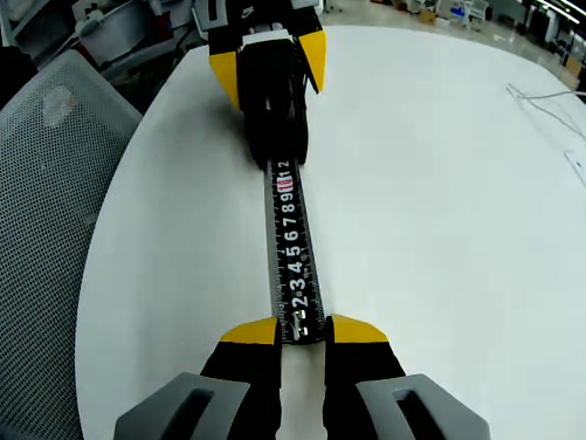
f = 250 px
From the image, the width of the black tape measure at x=300, y=313 is estimated at 1 in.
The black tape measure at x=300, y=313 appears at a camera distance of 4 in.
